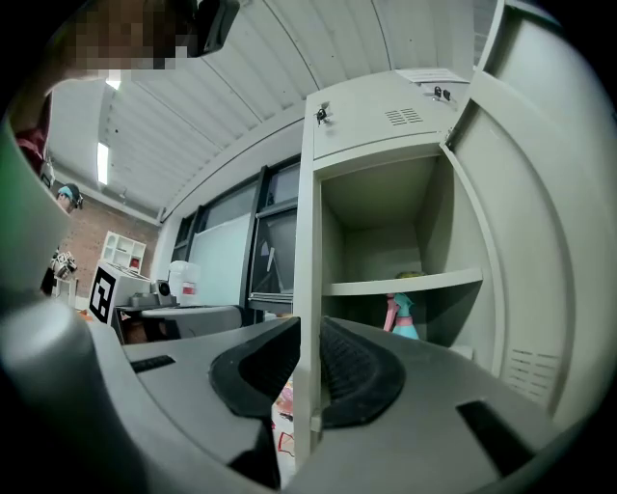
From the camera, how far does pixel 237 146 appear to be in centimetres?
156.0

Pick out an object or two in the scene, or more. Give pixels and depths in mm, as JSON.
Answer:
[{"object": "shelf", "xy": [415, 281], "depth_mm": 187}, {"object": "open locker", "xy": [371, 120], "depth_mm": 245}, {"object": "teal spray bottle", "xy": [404, 316], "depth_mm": 215}]

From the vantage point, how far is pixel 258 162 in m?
1.636

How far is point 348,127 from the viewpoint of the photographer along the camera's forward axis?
26.6 cm

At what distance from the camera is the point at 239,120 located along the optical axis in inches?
51.66

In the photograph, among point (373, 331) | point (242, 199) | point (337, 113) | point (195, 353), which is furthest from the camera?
point (242, 199)

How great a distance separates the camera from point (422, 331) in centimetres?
39.0

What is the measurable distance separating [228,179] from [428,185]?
236.6 cm

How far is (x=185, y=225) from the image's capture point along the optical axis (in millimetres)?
2862

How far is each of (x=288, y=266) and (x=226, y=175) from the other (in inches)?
65.42

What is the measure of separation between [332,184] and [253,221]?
124.9 centimetres

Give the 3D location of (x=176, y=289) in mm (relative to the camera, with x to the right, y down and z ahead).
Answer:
(-1090, 367, 918)

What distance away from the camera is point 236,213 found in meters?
1.874

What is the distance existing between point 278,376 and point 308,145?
1.302 feet

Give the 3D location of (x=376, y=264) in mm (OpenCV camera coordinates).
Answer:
(265, 77, 543)

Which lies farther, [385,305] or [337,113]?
[385,305]

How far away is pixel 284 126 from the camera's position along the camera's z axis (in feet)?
4.151

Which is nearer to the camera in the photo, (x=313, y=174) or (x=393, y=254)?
(x=313, y=174)
